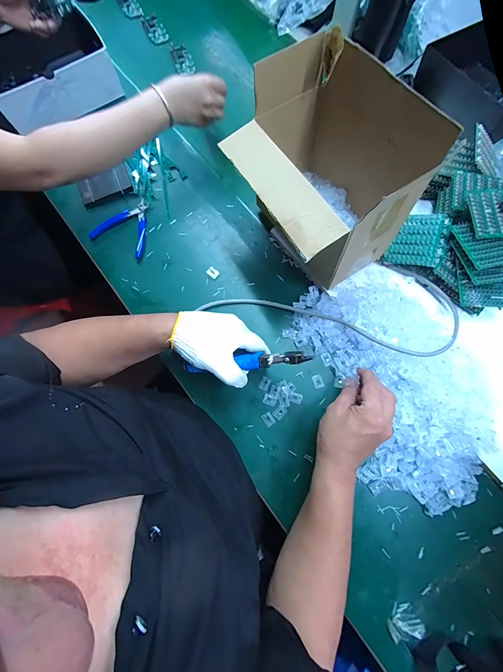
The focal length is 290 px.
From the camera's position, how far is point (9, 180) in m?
0.435

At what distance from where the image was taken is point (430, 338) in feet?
1.473

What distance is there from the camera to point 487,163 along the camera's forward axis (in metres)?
0.494

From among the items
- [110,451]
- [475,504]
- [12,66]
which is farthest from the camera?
[12,66]

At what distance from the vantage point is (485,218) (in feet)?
1.515

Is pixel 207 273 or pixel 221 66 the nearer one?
pixel 207 273

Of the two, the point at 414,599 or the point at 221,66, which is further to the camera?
the point at 221,66

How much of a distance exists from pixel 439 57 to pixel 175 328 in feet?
2.551

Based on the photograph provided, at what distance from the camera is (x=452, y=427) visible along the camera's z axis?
424mm

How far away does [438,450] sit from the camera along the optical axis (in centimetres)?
42.8

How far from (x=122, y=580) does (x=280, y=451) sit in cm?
29.2

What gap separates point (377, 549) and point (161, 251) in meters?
0.602

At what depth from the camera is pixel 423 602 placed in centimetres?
40.9

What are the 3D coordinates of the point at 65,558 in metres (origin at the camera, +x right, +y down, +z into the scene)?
(-0.122, 0.146, 0.191)

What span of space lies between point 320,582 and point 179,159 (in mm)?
733

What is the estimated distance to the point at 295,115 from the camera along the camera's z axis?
0.452 m

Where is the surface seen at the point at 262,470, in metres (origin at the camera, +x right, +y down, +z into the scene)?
(0.017, 0.211, 0.456)

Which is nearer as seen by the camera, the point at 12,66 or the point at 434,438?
the point at 434,438

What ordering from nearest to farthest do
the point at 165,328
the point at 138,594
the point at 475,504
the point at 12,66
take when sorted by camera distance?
1. the point at 138,594
2. the point at 165,328
3. the point at 475,504
4. the point at 12,66

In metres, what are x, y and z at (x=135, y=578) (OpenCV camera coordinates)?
(-0.084, 0.176, 0.212)

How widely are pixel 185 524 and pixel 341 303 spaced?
0.386 meters

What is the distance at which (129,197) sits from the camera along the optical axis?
57.4 cm

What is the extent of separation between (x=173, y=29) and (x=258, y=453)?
121.3 centimetres
